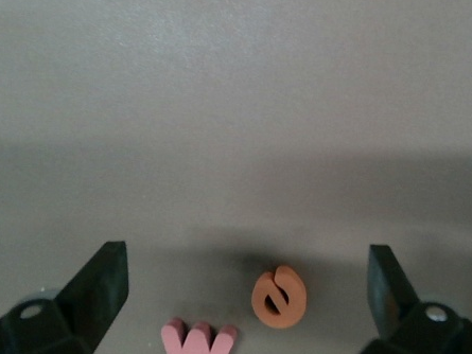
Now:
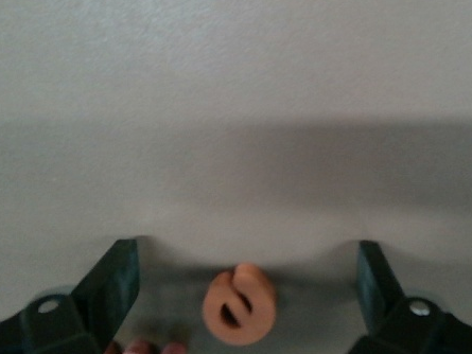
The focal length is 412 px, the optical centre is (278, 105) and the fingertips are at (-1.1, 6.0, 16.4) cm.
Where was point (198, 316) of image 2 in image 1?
[248, 303]
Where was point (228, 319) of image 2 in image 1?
[271, 307]
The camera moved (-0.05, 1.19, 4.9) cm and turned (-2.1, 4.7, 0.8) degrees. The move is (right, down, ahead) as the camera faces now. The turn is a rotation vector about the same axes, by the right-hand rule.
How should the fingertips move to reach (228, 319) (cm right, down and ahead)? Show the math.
Same point in image 1: (271, 307)
Lens distortion: small
With the camera's turn undone = (271, 307) rotated by (2.1, -4.7, -0.8) degrees = (240, 290)
Shift in y = 290 - 319 = -29 px
Pixels from centre = 290 - 105 = 185 px
Depth = (focal length * move down - pixels from centre * move ahead) / shift = (412 * 1.19 - 185 * 4.9) / (-29) = (490.28 - 906.5) / (-29) = -416.22 / (-29) = 14.4 cm
Right of the camera = (x - centre x) * depth / focal length = (228 - 278) * 14.4 / 412 = -1.7 cm
Down from the camera = (y - centre y) * depth / focal length = (319 - 105) * 14.4 / 412 = 7.5 cm
From the fingertips = (right, down, depth) - fingertips = (-1.7, 7.5, 14.4) - (-1.1, 6.0, 16.4) = (-0.6, 1.5, -2.0) cm
Is that point where the fingertips would close? maybe
